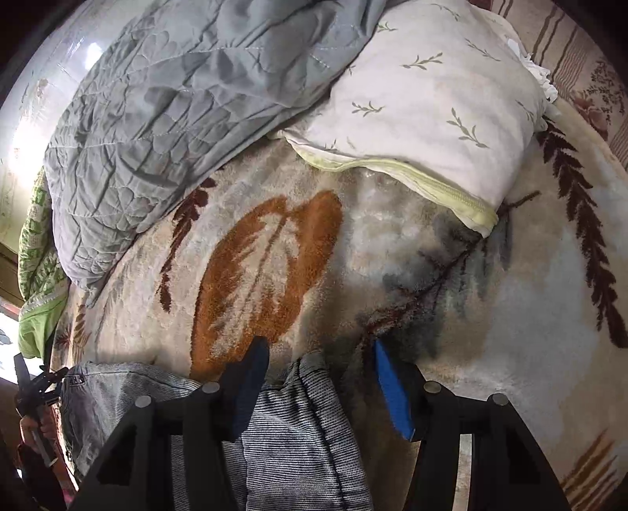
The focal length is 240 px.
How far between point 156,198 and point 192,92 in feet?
0.421

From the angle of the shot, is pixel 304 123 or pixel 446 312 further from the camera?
pixel 304 123

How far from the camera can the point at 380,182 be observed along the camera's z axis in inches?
5.76

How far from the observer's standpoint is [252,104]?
151 mm

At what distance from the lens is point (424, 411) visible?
62 millimetres

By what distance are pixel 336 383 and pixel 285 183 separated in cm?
15.5

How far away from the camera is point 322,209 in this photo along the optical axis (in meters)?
0.160

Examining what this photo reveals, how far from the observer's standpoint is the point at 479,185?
3.63 inches

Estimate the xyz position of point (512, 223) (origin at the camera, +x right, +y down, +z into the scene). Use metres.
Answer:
(0.113, -0.032, 0.104)

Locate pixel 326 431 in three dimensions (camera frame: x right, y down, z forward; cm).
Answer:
(0.4, 6.9, 9.2)

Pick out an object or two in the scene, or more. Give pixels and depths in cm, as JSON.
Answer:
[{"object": "white leaf-print pillow", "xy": [431, 117], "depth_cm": 9.8}, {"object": "pants", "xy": [290, 428], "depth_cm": 9.8}, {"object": "grey quilt", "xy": [176, 110], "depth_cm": 13.6}]

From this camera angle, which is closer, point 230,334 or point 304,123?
point 230,334

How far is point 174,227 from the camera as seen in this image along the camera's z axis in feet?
0.750

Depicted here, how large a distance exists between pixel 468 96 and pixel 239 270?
7.48 inches

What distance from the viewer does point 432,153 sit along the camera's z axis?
0.336 feet

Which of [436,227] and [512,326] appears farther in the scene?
[436,227]

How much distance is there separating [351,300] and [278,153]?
158 millimetres

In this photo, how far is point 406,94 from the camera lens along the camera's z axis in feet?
0.337
